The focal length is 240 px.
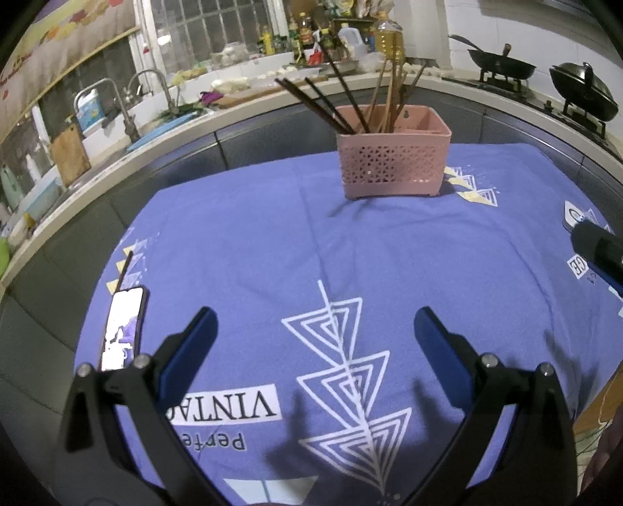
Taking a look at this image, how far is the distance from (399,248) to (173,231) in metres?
0.359

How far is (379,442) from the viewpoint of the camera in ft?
0.477

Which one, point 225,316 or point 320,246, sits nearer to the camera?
point 225,316

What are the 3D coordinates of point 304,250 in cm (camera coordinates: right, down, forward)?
(-1.3, 0.4, 29.4)

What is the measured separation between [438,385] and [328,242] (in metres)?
0.206

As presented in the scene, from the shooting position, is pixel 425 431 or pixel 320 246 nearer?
pixel 425 431

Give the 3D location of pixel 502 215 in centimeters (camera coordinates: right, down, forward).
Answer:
(29.0, -4.9, 28.8)

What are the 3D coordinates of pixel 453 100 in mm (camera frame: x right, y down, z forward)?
(482, -512, 621)

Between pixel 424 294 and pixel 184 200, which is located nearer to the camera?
pixel 424 294

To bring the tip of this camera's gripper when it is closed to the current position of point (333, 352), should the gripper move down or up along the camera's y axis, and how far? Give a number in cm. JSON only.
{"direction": "down", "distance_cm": 6.2}

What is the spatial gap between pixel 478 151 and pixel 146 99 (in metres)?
1.281

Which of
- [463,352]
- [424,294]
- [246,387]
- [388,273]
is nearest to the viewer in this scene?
[463,352]

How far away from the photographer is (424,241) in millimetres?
280

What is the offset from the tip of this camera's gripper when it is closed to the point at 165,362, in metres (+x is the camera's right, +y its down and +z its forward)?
(-0.052, 0.006, -0.065)

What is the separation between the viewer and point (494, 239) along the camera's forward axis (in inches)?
10.32

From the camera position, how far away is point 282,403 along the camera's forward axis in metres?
0.180

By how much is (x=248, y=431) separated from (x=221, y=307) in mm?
139

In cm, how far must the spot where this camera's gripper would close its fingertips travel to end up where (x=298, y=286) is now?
13.0

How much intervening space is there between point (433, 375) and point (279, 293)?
0.588 ft

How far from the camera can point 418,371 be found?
0.595 feet

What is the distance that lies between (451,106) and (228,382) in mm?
959

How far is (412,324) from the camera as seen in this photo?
0.696ft

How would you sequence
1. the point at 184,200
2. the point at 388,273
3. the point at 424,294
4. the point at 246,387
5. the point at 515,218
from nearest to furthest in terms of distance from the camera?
the point at 246,387 < the point at 424,294 < the point at 388,273 < the point at 515,218 < the point at 184,200

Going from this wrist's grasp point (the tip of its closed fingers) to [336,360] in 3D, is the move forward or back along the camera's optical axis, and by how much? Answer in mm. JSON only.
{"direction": "forward", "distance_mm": 70}

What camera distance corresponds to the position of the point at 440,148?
0.916 feet

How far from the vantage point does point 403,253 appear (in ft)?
0.889

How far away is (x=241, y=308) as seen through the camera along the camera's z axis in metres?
0.248
